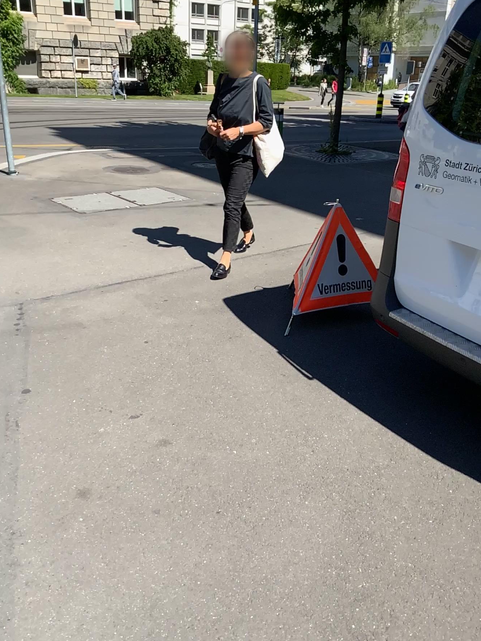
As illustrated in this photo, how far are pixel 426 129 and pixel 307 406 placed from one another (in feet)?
4.13

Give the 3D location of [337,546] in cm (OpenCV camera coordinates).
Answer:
(30, 71, 182)

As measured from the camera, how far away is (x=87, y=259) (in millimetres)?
4304

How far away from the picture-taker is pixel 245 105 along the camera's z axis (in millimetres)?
4074

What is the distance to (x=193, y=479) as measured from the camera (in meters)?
2.09

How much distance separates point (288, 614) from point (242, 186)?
307cm

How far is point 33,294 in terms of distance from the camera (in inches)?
143

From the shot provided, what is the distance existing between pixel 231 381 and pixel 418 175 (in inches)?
48.6

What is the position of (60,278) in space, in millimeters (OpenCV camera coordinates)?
(-1222, -284, 3920)

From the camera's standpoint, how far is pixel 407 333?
252cm

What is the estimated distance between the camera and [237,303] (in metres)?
3.67

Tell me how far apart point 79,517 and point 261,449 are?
2.41 feet

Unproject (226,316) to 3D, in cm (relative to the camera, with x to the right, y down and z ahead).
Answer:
(-9, -2, 345)

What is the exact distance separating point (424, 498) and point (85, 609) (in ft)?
3.90

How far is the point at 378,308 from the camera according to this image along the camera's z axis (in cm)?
265

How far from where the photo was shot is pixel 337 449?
7.55 feet

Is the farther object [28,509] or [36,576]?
[28,509]

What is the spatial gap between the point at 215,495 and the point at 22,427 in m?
0.87

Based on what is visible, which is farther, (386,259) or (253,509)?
(386,259)

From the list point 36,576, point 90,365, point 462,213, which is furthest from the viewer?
point 90,365

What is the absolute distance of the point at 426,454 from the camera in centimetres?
230

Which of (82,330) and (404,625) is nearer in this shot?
(404,625)

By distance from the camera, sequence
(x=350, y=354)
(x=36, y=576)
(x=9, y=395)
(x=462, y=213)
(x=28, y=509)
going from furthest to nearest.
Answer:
1. (x=350, y=354)
2. (x=9, y=395)
3. (x=462, y=213)
4. (x=28, y=509)
5. (x=36, y=576)
